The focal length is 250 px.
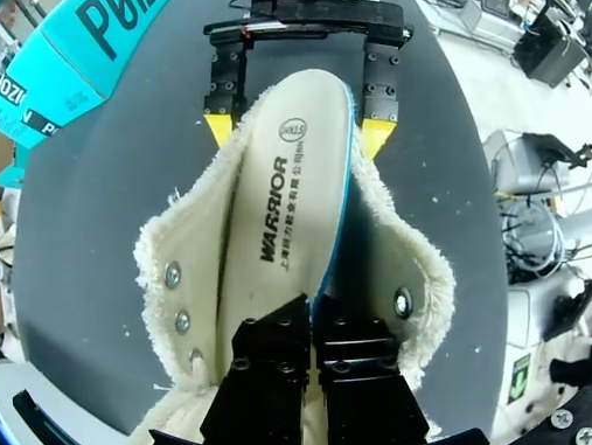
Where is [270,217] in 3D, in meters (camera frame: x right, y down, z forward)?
(-0.012, -0.002, 0.116)

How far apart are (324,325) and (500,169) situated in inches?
36.12

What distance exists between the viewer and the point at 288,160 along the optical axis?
0.117m

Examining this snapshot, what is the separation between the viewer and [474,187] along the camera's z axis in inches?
6.40

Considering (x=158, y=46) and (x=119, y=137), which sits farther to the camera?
(x=158, y=46)

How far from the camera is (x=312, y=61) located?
191 mm

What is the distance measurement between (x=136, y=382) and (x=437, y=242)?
0.905 feet

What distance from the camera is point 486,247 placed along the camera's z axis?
0.504 feet

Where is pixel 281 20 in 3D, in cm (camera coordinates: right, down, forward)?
(-1.0, -11.6, 10.7)

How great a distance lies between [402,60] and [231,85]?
0.567ft

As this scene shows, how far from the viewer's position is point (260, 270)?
0.370 feet

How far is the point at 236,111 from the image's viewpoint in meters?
0.141

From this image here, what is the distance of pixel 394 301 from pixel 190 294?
0.076 m

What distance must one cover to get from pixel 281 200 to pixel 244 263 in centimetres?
3.5

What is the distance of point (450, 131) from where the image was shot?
173 millimetres

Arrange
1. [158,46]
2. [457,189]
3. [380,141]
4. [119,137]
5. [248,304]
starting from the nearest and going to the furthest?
[248,304] < [380,141] < [457,189] < [119,137] < [158,46]

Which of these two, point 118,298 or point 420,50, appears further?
point 420,50

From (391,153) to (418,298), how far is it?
0.135 meters

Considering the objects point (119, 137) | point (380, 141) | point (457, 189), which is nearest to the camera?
point (380, 141)

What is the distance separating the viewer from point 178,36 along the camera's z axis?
0.705 feet

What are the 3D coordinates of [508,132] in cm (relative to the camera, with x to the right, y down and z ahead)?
(77.5, -32.2, 60.8)

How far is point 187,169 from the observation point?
17.8cm

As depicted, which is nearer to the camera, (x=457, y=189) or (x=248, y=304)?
(x=248, y=304)
